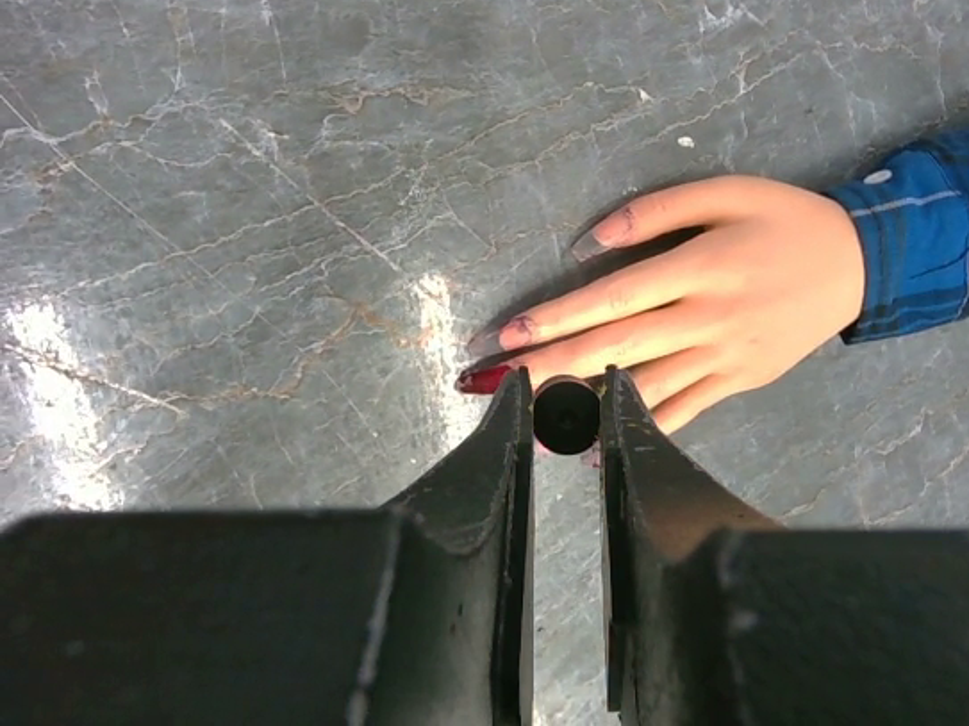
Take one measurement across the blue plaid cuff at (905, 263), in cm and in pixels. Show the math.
Physical span ≈ 8.0 cm
Edge pixels: (894, 156), (913, 330)
Span in pixels = √((913 - 894)² + (330 - 156)²) = 175 px
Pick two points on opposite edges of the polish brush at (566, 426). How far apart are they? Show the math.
Physical span ≈ 1.7 cm
Edge pixels: (566, 380), (566, 455)
Span in pixels = 455 - 380 = 75 px
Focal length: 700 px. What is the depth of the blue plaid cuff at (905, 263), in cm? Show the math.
Depth = focal length · physical span / span in pixels = 700 · 8.0 / 175 = 32.0 cm
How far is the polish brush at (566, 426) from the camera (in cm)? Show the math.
Depth = focal length · physical span / span in pixels = 700 · 1.7 / 75 = 15.9 cm
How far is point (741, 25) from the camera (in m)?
0.302
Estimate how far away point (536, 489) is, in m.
0.277
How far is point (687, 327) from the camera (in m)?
0.266
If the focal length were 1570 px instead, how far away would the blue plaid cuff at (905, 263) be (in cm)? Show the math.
Depth = focal length · physical span / span in pixels = 1570 · 8.0 / 175 = 71.8 cm
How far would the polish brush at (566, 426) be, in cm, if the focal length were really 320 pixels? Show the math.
Depth = focal length · physical span / span in pixels = 320 · 1.7 / 75 = 7.3 cm
